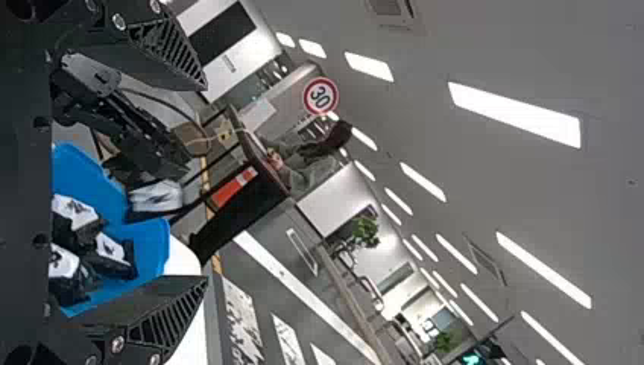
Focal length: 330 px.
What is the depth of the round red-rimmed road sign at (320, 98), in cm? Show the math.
True span ≈ 44.4 cm
Opposite edges: (320, 78), (320, 114)
Apparent span = 114 - 78 = 36 px
Depth = focal length × true span / apparent span = 330 × 44.4 / 36 = 407.0 cm
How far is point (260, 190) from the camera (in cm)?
222.2
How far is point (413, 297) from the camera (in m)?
7.537
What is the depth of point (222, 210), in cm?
242.1
